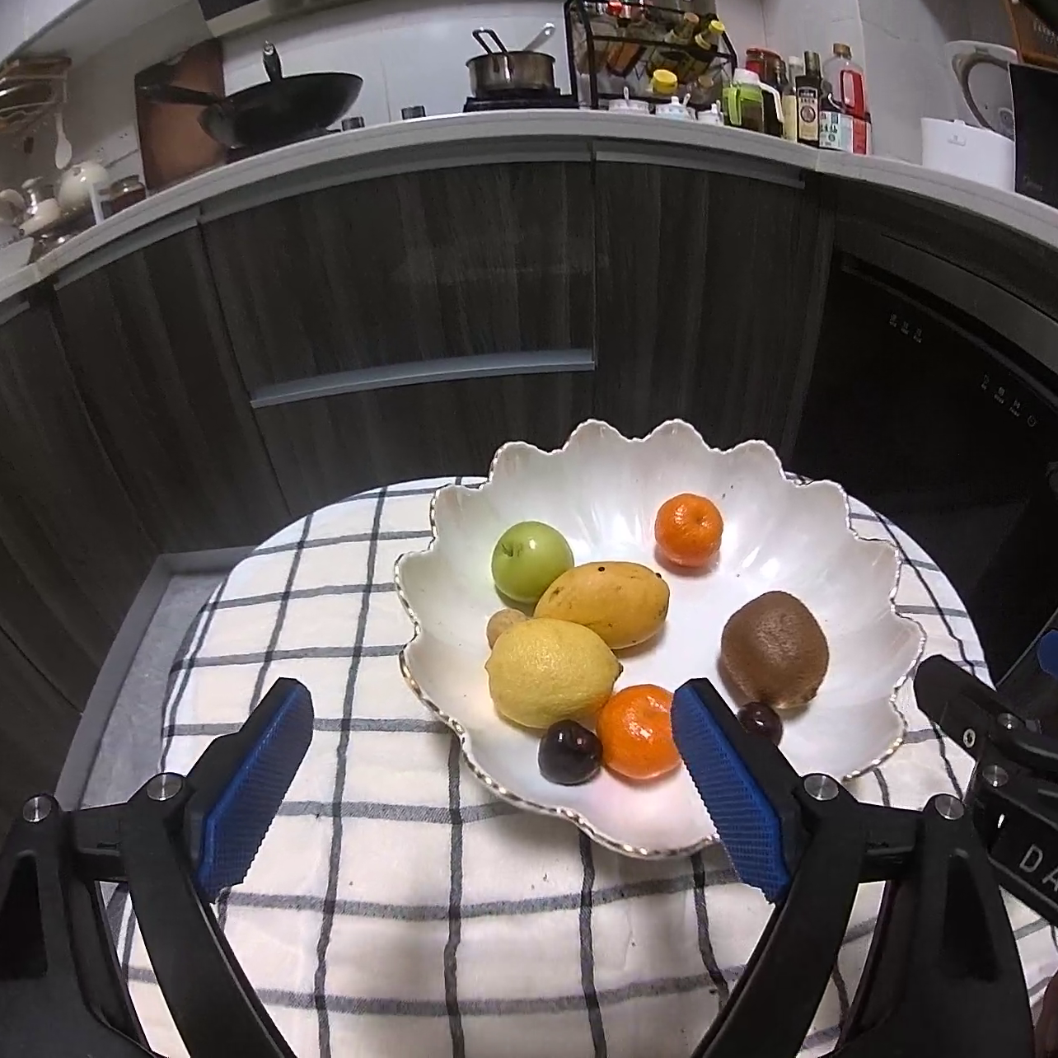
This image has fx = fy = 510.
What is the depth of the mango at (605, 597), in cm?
28.6
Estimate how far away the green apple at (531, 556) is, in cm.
29.7
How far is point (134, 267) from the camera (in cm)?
58.7
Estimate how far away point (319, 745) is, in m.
0.258
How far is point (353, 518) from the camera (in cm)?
40.8
